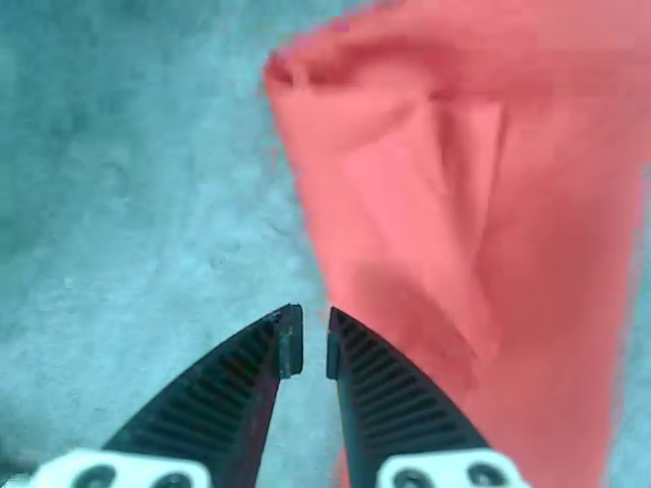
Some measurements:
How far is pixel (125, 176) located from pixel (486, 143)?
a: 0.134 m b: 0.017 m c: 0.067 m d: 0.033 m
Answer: a: 0.134 m
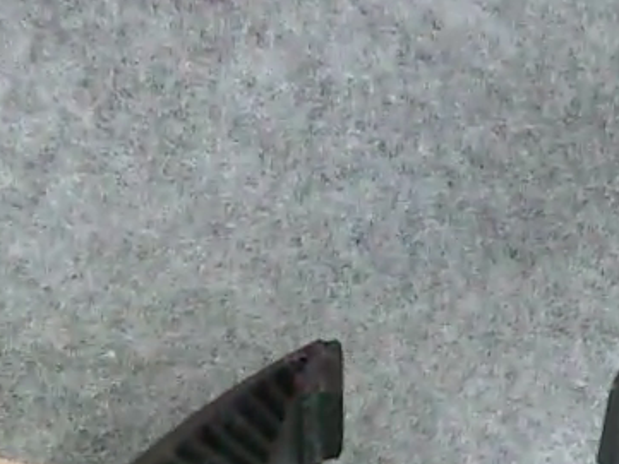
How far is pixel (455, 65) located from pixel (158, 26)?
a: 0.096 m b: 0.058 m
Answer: a: 0.096 m
